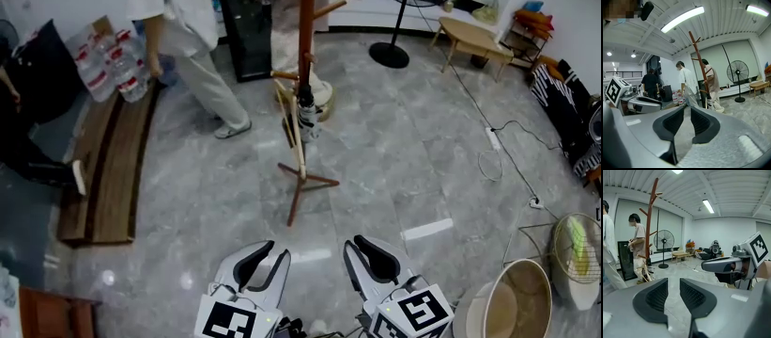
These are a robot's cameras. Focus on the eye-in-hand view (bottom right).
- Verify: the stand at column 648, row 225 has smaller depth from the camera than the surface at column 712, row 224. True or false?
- true
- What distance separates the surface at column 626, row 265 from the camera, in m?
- 0.982 m
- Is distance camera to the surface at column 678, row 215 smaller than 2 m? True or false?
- false
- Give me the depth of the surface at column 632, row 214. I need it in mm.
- 725 mm
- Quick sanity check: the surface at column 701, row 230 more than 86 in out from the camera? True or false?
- true
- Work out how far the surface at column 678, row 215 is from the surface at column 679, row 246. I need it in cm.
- 194.6 cm
